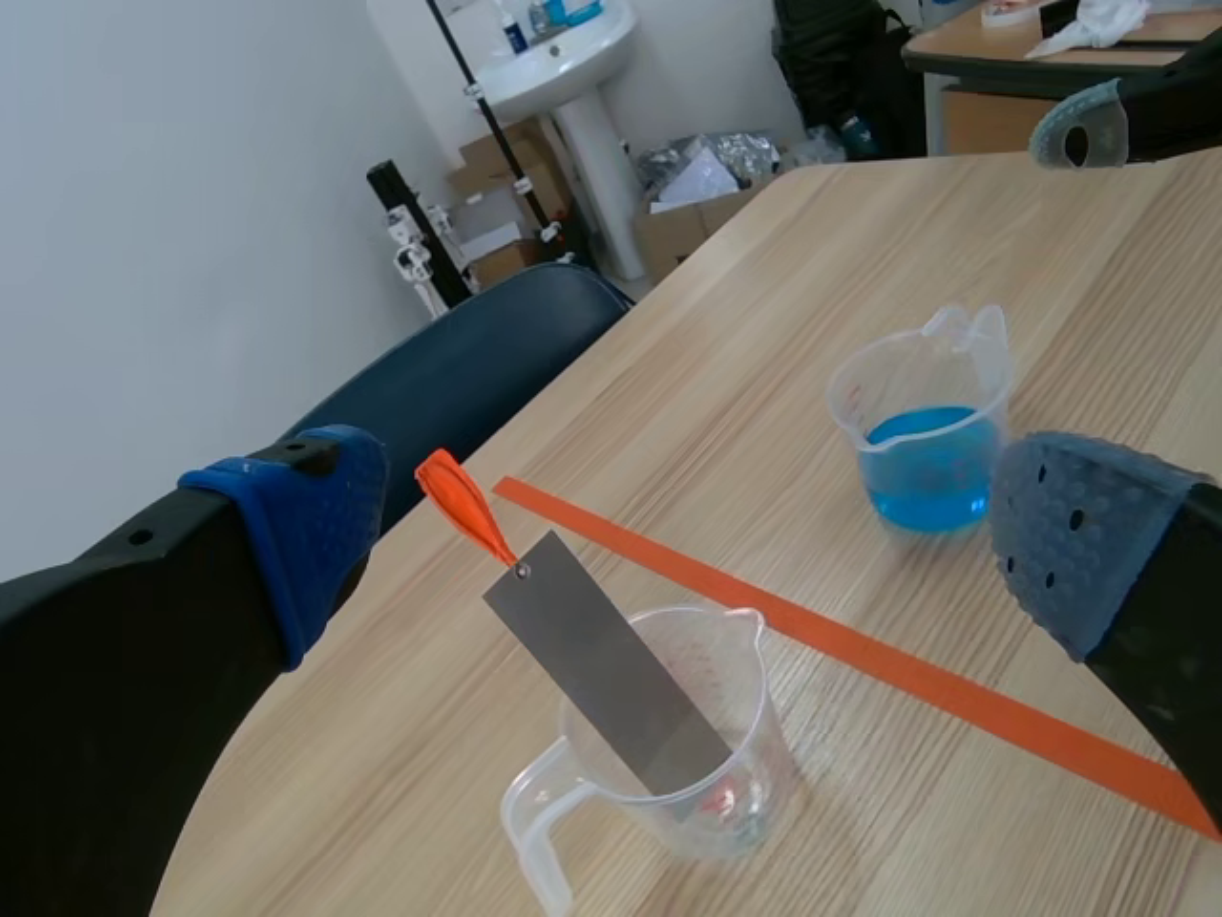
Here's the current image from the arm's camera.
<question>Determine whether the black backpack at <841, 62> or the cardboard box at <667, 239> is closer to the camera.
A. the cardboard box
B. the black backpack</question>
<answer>B</answer>
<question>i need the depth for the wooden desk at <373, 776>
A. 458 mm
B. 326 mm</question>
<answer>A</answer>
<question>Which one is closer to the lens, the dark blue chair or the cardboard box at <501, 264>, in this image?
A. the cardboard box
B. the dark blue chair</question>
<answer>B</answer>
